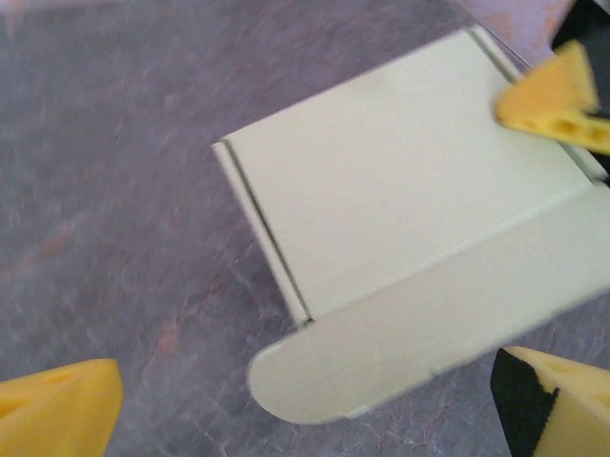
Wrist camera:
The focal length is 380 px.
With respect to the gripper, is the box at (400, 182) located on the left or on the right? right
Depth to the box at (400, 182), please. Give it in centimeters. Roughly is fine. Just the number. 17
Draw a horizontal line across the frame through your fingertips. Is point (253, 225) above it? yes
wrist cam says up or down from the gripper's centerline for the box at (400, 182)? up
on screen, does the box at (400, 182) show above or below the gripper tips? above
